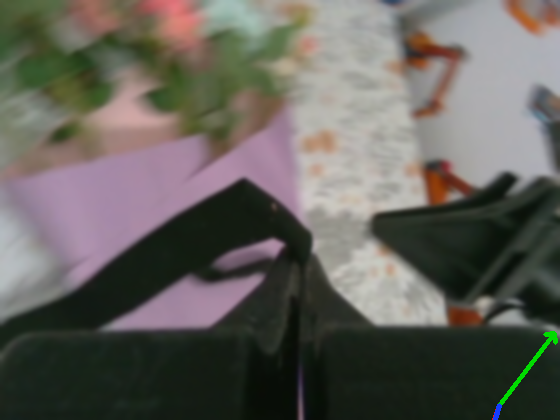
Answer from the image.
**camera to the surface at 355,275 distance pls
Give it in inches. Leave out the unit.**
25.0

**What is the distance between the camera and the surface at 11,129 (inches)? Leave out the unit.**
14.3

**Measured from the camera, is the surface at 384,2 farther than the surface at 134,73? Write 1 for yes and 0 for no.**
1

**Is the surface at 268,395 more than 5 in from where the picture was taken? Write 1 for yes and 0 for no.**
0

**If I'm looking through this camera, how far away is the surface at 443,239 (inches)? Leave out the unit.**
11.0

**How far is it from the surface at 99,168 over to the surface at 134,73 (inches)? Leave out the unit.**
5.1

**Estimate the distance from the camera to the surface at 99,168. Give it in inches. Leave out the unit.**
14.4

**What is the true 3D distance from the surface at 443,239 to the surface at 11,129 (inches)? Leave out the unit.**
14.4

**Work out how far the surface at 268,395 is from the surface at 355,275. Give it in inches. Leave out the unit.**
23.7

